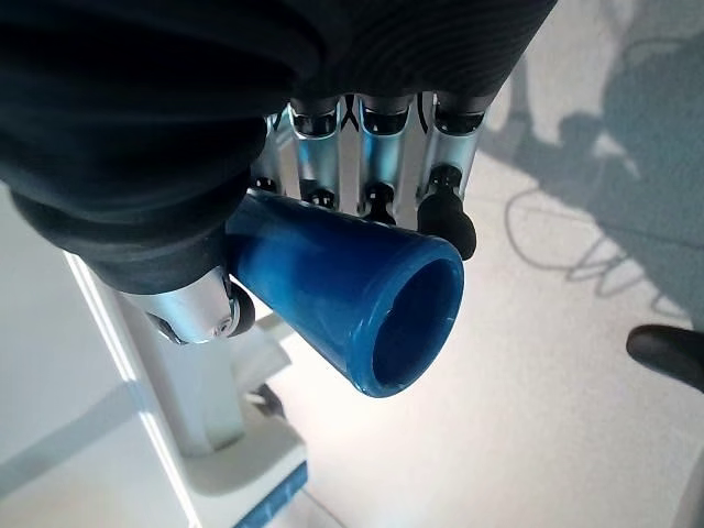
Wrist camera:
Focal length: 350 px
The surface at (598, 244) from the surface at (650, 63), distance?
about 19.1 cm

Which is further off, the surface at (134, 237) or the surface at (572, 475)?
the surface at (572, 475)

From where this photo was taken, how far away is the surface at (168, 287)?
about 7.6 cm

